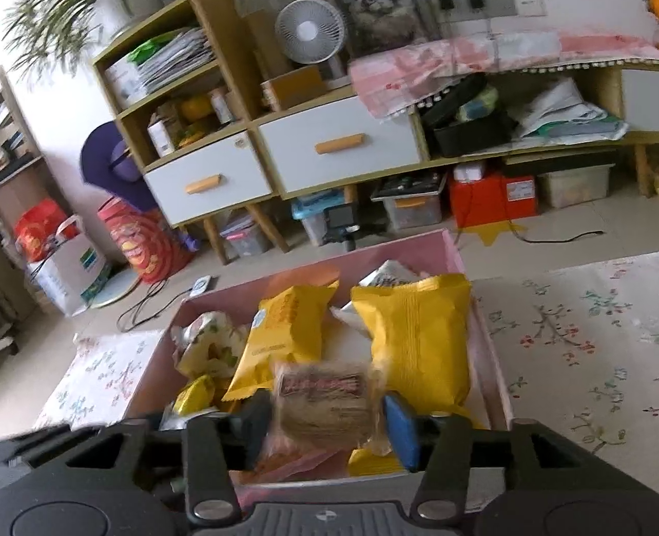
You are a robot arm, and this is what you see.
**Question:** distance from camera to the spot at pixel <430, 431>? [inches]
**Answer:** ~3.5 in

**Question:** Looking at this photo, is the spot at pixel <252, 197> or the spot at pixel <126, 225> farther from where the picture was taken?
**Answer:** the spot at pixel <126, 225>

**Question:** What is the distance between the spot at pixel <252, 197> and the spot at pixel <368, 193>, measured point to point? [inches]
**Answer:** ~12.4 in

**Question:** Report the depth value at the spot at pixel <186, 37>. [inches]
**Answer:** ~30.4 in

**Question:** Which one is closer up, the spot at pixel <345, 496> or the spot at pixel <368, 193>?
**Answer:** the spot at pixel <345, 496>

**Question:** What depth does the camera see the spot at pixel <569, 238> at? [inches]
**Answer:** ~30.8 in

